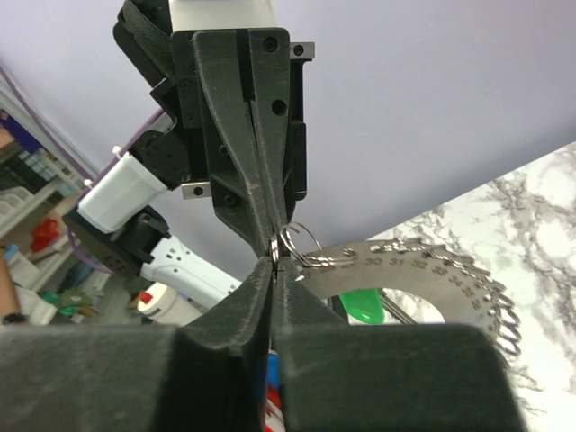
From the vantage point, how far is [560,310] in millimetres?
453

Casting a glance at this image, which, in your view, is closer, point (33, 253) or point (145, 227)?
point (145, 227)

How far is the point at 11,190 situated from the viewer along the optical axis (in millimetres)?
2192

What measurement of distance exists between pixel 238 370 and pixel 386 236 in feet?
2.376

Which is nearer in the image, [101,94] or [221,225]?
[101,94]

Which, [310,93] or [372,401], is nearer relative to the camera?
[372,401]

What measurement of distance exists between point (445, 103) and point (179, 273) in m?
0.550

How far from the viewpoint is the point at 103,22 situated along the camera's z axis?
586mm

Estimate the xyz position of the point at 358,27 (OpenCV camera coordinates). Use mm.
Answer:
(114, -317, 584)

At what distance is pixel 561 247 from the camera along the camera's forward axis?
51.3cm

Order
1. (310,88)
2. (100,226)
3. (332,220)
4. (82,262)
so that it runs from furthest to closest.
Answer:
(82,262)
(332,220)
(310,88)
(100,226)

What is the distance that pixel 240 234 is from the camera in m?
0.189

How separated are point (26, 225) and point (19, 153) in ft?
1.641

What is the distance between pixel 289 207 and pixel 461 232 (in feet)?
1.758

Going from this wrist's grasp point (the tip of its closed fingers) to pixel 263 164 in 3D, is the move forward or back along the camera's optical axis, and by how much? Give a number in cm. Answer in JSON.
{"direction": "forward", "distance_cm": 2.1}

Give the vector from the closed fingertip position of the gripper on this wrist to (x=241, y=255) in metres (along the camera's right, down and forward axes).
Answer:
(-0.113, 0.071, 0.718)

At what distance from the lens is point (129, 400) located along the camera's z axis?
30 millimetres

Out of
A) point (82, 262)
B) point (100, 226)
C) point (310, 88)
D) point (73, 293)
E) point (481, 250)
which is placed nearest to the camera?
point (100, 226)

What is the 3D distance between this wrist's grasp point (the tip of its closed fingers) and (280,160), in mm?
53

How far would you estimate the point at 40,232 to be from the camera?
231.5 cm

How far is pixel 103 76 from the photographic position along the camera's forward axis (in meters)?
0.634

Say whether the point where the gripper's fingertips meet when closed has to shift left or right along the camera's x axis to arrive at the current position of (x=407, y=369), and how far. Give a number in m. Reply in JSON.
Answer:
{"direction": "right", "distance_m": 0.017}

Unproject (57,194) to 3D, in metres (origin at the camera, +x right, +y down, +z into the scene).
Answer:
(-1.648, -0.163, 2.470)

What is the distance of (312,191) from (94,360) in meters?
0.735

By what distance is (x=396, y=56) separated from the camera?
1.987 feet

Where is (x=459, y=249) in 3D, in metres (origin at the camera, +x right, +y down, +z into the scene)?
(0.297, 0.056, 0.617)
